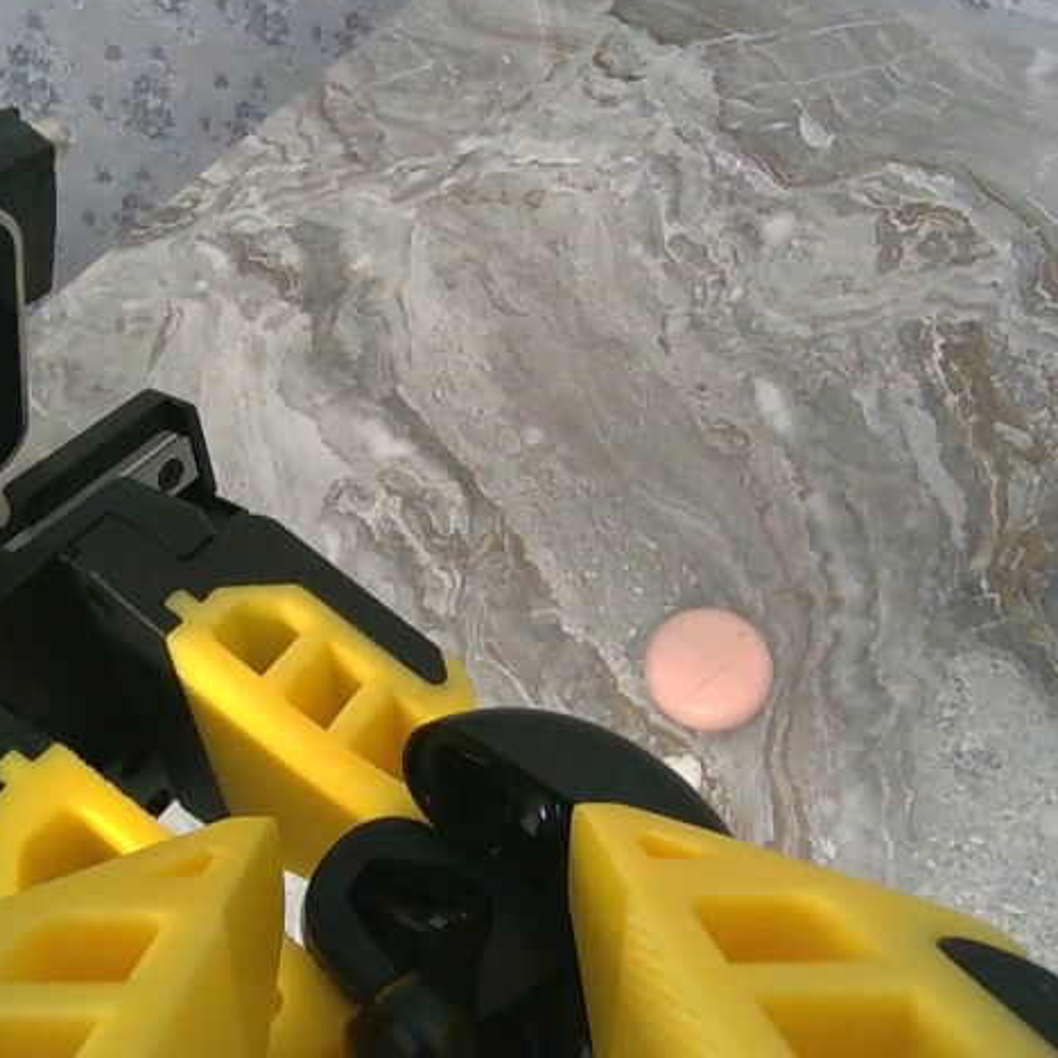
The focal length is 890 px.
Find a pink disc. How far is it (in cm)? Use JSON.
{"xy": [708, 668], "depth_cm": 34.7}
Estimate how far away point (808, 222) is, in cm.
45.6
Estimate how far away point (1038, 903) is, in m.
0.297
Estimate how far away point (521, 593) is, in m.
0.410
